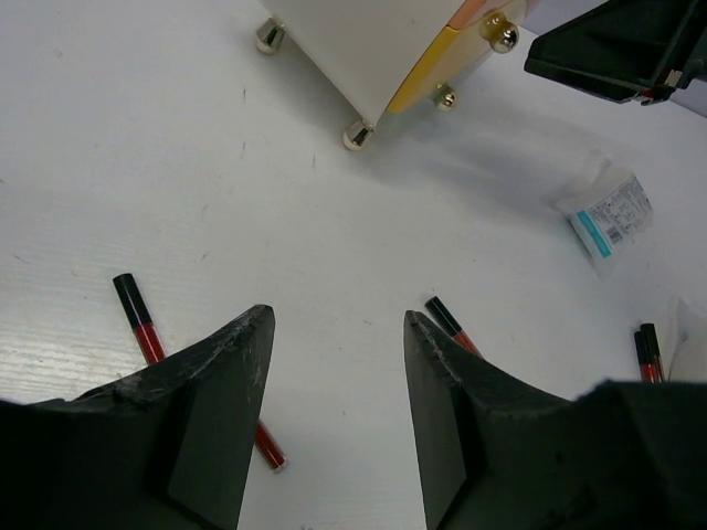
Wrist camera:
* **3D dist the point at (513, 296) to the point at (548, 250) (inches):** 3.4
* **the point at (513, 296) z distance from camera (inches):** 17.5
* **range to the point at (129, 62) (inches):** 13.8
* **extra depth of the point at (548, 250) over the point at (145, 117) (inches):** 5.7
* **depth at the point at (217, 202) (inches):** 13.6
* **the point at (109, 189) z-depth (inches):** 12.4
